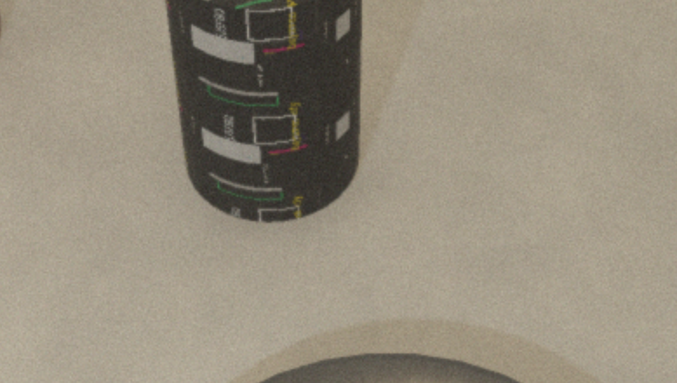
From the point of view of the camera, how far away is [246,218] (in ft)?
1.928

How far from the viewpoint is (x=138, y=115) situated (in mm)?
634

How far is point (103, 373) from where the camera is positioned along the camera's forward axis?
0.549 metres

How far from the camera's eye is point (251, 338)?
559mm

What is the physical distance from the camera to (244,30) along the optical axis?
0.503 meters

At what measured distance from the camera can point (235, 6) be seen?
0.495m
